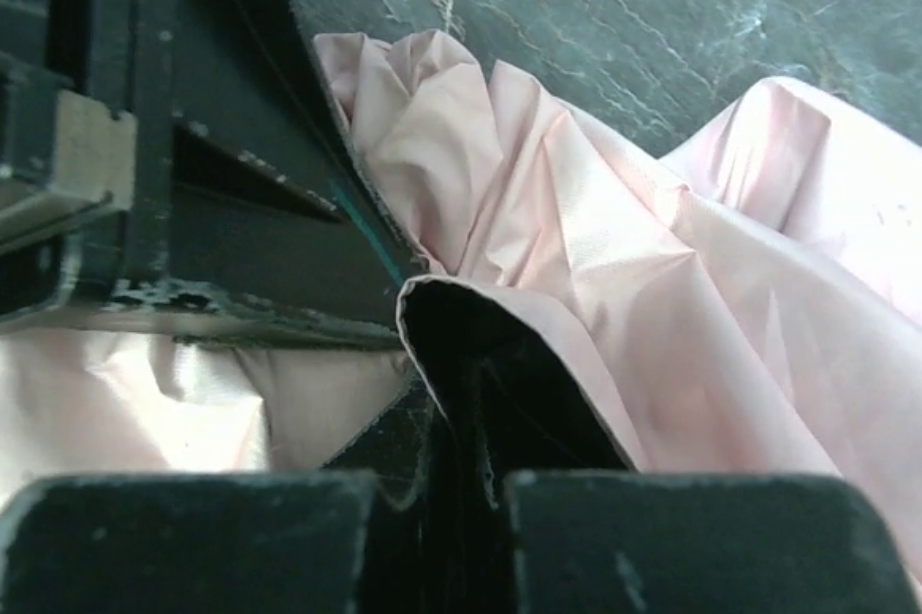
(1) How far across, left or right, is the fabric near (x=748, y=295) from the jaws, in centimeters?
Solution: Right: 7.1 centimeters
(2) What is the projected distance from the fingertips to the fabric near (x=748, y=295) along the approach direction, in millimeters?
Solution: 11 millimeters
